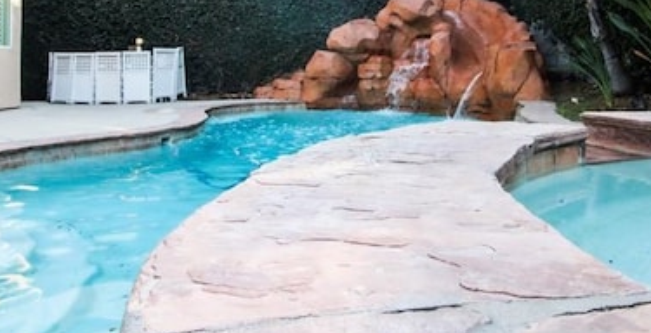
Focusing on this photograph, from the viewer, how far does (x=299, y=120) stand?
32.7 feet

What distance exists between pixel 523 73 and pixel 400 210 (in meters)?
9.05

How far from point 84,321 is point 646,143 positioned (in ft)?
13.1

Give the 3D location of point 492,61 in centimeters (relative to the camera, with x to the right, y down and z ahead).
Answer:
(294, -185, 1095)

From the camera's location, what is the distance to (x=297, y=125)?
9.25m

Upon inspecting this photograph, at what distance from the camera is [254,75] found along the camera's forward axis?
13.3m

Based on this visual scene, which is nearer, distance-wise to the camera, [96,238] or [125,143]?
[96,238]

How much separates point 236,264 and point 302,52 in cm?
1198

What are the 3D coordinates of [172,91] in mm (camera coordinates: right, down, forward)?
(-3015, -1478, 12067)

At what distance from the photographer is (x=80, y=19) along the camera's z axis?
41.0ft

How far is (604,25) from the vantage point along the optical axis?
7.56m

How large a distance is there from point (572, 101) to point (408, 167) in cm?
673

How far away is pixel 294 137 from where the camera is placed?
26.0ft

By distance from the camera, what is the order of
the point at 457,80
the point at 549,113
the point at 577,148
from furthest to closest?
the point at 457,80, the point at 549,113, the point at 577,148

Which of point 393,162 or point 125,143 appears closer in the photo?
point 393,162

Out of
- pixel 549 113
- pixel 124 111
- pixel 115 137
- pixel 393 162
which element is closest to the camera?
pixel 393 162

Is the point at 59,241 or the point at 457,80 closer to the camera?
the point at 59,241

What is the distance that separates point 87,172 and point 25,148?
1.77 ft

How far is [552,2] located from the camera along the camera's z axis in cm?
969

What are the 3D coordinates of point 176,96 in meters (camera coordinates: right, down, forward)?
(-3.00, -1.40, 12.30)

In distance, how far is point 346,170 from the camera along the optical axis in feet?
9.48

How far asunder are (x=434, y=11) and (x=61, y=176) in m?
8.46

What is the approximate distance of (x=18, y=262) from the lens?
2.94 metres
